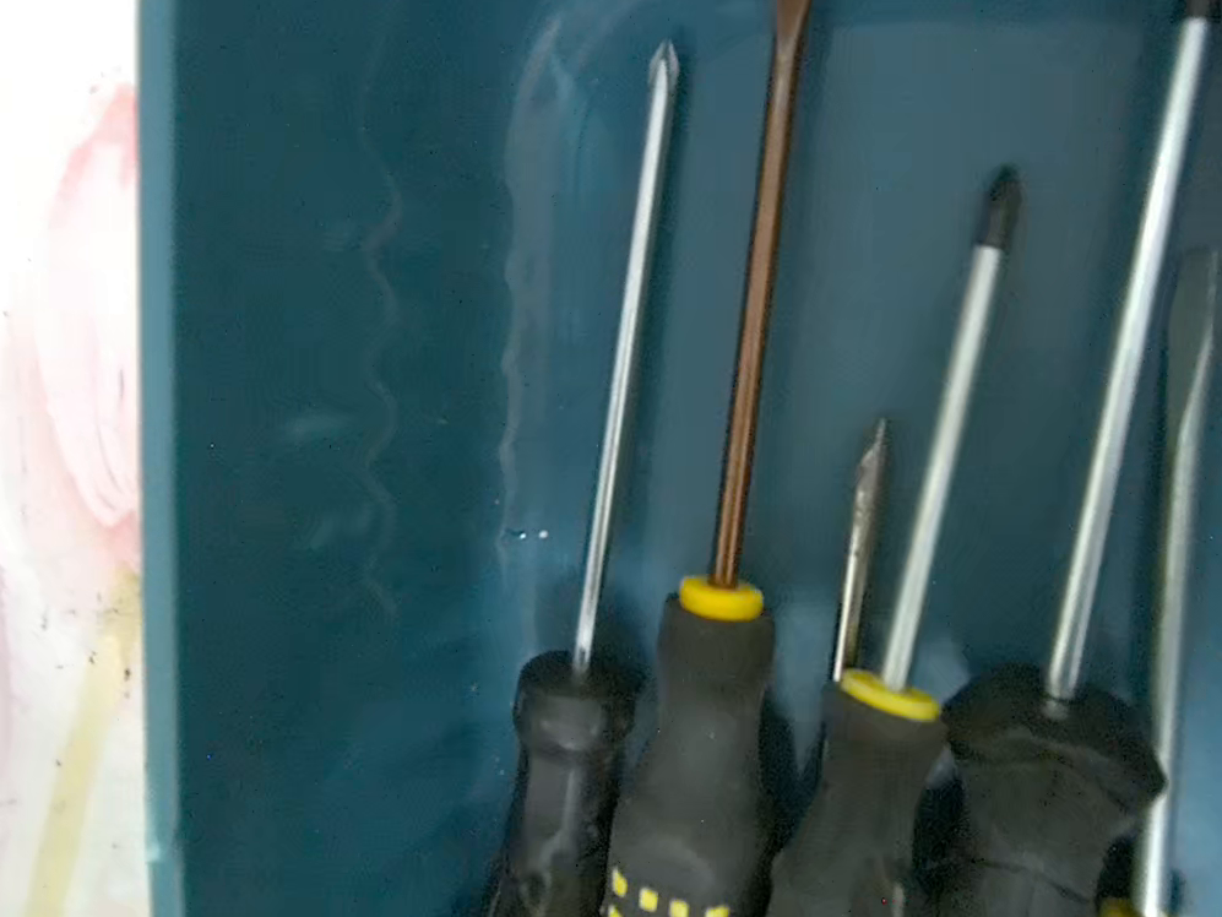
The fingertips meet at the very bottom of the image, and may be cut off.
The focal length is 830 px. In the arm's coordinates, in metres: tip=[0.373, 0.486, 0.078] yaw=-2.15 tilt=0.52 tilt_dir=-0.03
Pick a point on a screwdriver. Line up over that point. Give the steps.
Screwdriver: pixel (686, 836)
Spot straight below the gripper: (774, 781)
Offset right in the image ≈ -0.012 m
Offset up in the image ≈ -0.007 m
Image right, in the arm's axes = (cos(yaw), sin(yaw)) = (cos(-2.15), sin(-2.15)) = (-0.547, -0.837)
Image up, in the arm's axes = (-sin(yaw), cos(yaw)) = (0.837, -0.547)
Move = offset right × image right + offset up × image up = -0.012 × (-0.547, -0.837) + (-0.007) × (0.837, -0.547) = (0.001, 0.014) m
Goal = tip + move = (0.373, 0.486) + (0.001, 0.014) = (0.374, 0.500) m
Length of the move = √(0.001² + 0.014²) = 0.014 m
Lined up already (within 0.02 m)? 0.014 < 0.02, so yes
